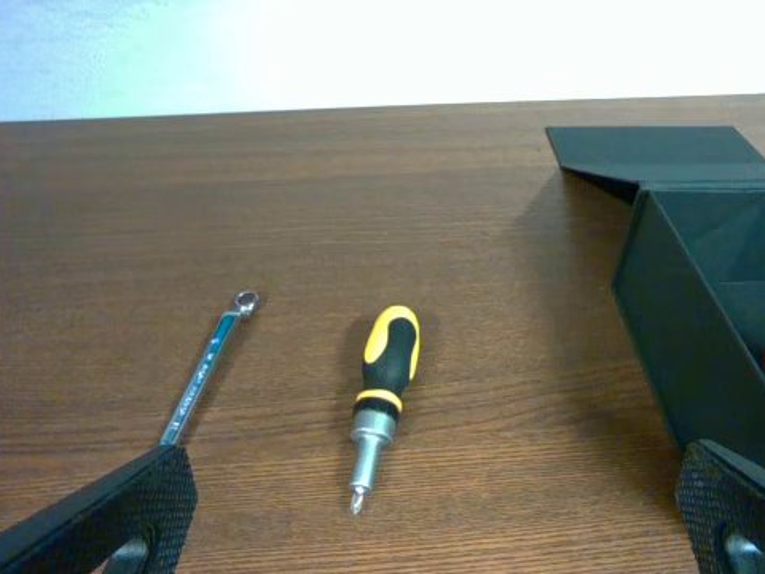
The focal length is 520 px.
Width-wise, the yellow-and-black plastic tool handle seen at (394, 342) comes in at 2.9 cm.
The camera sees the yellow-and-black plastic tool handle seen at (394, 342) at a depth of 28.6 cm.
